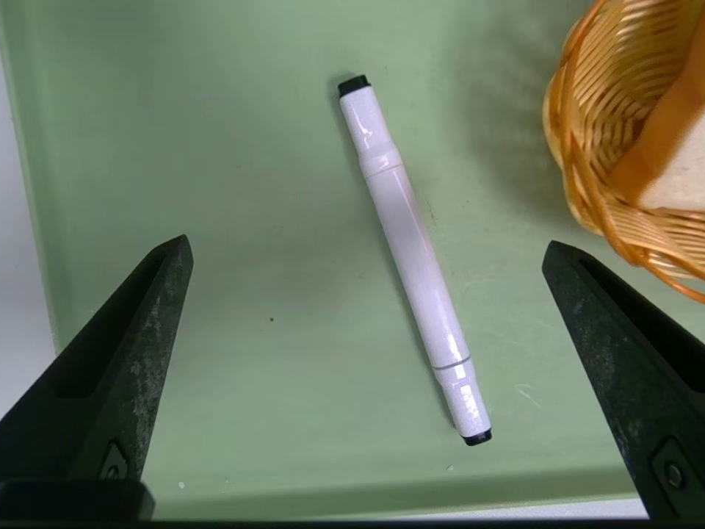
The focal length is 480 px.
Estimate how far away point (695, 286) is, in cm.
19.1
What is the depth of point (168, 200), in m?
0.196
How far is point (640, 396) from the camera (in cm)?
8.4
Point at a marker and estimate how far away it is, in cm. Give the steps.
Pixel: (414, 253)
Endpoints: (351, 78), (479, 443)
Size in the image = sqrt((479 - 351)^2 + (443 - 78)^2) = 387 px
Actual size ≈ 15.3 cm
Distance = focal length * actual size / size in the image = 480 * 15.3 / 387 = 19.0 cm
